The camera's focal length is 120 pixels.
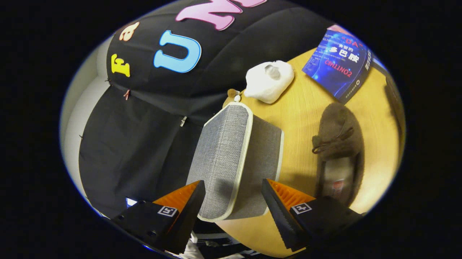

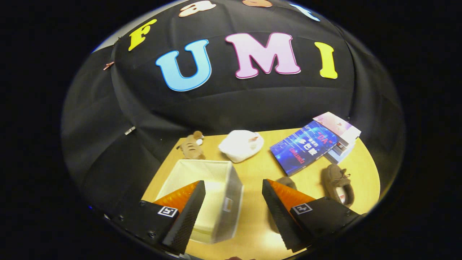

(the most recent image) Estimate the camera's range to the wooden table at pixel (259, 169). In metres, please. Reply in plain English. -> Along the camera's viewing axis, the wooden table at pixel (259, 169) is 0.454 m out.
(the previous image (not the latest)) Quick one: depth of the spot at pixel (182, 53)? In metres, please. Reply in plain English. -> Looking through the camera, the spot at pixel (182, 53) is about 0.458 m away.
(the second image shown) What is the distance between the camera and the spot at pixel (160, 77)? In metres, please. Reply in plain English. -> The spot at pixel (160, 77) has a depth from the camera of 0.549 m.
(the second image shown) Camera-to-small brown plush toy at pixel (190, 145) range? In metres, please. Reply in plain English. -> The distance between the lens and the small brown plush toy at pixel (190, 145) is 0.588 m.
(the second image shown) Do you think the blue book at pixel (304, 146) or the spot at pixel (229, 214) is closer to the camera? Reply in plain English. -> Between the blue book at pixel (304, 146) and the spot at pixel (229, 214), the one closer to the camera is the spot at pixel (229, 214).
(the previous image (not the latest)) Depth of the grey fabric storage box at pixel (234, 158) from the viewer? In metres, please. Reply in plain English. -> The grey fabric storage box at pixel (234, 158) appears at a camera distance of 0.178 m.
